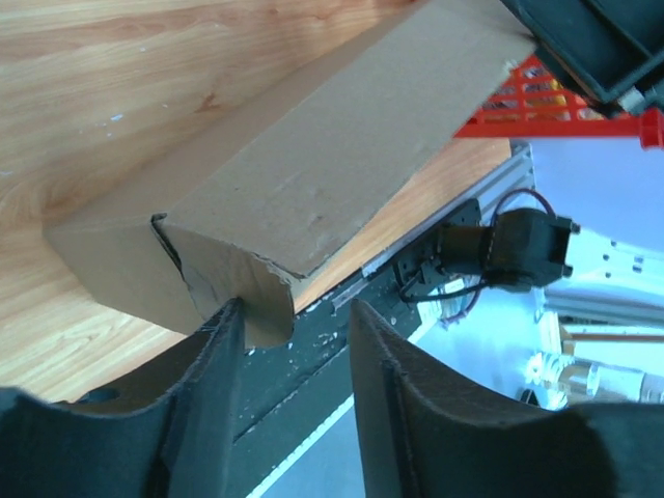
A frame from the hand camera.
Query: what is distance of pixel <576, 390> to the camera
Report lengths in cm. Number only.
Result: 81
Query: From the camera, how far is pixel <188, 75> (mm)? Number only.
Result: 336
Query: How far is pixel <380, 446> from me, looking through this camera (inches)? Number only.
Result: 3
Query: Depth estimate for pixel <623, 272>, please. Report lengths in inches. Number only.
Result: 18
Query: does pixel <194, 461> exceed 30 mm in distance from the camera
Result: Yes.
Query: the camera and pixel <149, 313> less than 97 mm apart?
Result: No.
